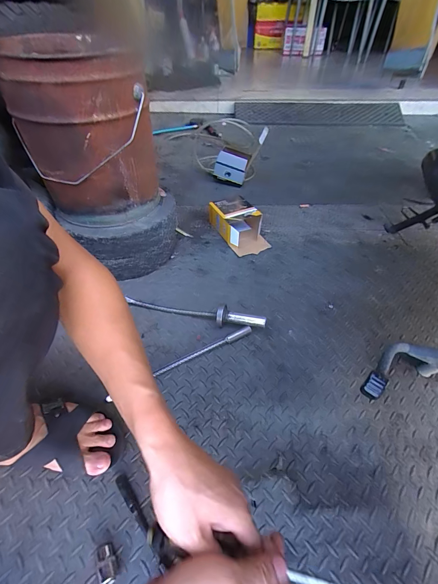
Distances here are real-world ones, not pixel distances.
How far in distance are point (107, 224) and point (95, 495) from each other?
0.568 metres

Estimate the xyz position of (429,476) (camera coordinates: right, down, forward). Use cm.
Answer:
(35.6, 31.3, 48.2)

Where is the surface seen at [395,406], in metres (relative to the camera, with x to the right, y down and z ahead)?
(0.349, 0.227, 0.564)

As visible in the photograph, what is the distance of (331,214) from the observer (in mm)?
966

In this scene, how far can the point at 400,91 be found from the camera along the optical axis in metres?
1.171

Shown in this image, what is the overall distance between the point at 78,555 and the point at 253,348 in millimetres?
455

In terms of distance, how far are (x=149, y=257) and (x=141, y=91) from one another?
0.378m

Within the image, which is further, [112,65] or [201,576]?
[112,65]

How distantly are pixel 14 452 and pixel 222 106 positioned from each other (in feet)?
4.955

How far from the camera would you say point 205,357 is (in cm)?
64.9

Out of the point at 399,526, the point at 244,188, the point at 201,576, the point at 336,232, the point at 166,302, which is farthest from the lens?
the point at 244,188

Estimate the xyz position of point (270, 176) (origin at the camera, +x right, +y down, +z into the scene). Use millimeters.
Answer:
(213, -473, 1164)

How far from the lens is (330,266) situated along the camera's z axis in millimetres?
821

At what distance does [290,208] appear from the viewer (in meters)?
1.019

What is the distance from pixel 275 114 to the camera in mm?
1294

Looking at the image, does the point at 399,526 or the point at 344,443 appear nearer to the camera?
the point at 399,526

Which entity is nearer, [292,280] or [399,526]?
[399,526]

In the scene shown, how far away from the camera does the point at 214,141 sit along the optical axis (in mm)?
1304

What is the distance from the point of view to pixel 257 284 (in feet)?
2.618

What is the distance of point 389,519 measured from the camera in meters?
0.442

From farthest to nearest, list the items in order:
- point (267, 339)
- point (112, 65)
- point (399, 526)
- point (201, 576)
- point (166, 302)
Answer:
1. point (166, 302)
2. point (267, 339)
3. point (112, 65)
4. point (399, 526)
5. point (201, 576)

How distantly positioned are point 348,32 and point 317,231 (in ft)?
3.052

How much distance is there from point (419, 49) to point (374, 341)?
1.058 meters
